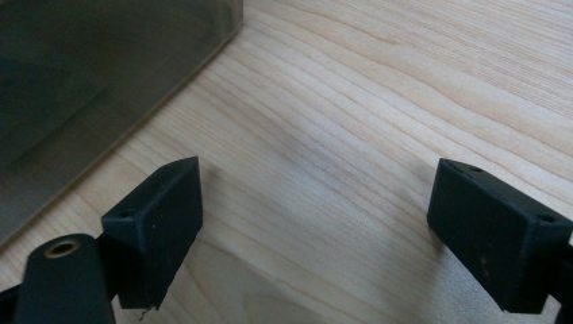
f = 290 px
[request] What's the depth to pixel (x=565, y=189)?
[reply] The camera is 10.6 centimeters from pixel (x=565, y=189).
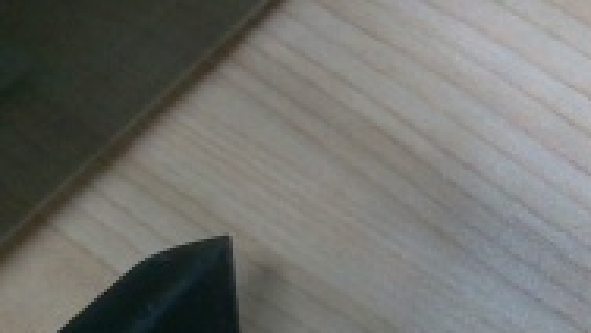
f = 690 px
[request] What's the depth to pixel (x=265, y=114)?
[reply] The camera is 13.0 centimeters from pixel (x=265, y=114).
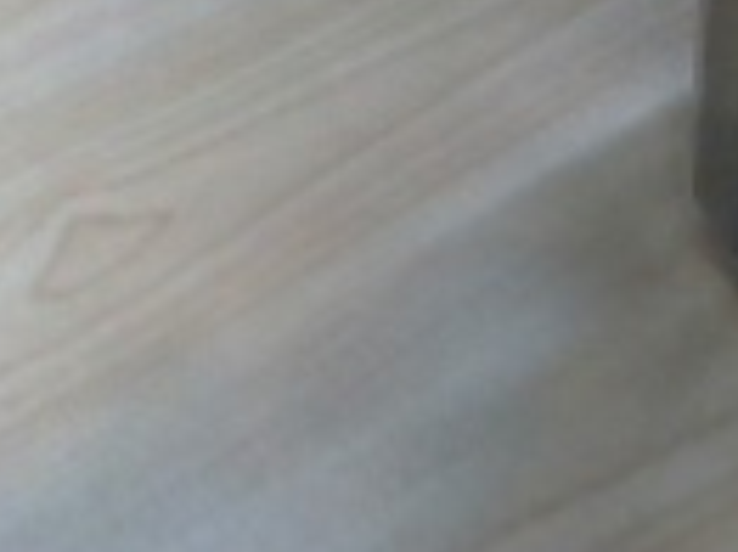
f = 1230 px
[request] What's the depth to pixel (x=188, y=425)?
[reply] The camera is 15.9 centimeters from pixel (x=188, y=425).
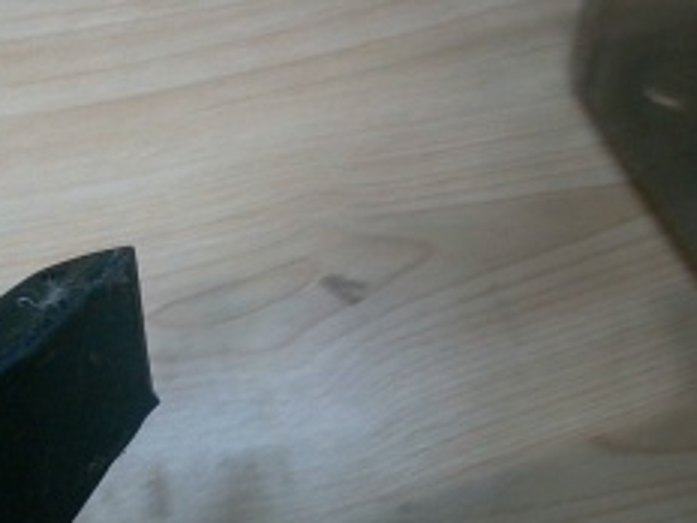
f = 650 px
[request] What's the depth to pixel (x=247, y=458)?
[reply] The camera is 12.3 centimeters from pixel (x=247, y=458).
